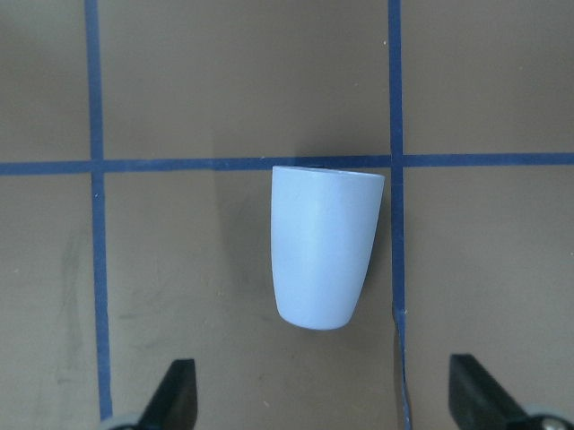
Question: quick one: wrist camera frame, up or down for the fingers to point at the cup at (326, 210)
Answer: Up.

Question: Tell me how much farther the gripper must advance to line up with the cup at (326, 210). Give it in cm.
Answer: Approximately 10.9 cm.

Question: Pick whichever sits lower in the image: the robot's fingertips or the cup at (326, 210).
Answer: The robot's fingertips.

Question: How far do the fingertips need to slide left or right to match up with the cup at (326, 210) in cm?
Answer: Right: 1.1 cm.

